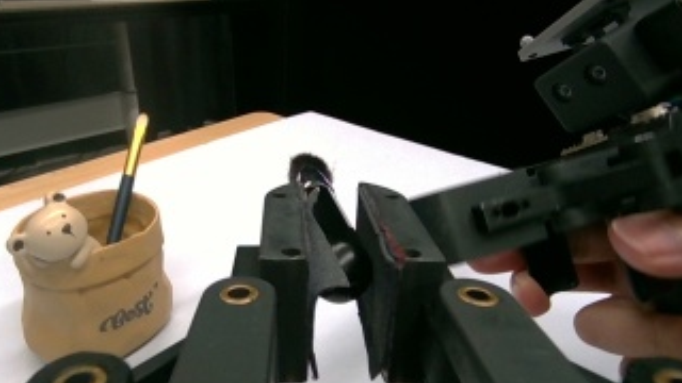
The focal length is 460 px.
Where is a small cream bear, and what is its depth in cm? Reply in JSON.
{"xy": [54, 239], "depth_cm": 20.9}
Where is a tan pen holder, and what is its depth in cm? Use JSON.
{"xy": [94, 284], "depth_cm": 23.3}
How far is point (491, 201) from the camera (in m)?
0.14
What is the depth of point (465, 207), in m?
0.14
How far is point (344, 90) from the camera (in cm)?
153.6
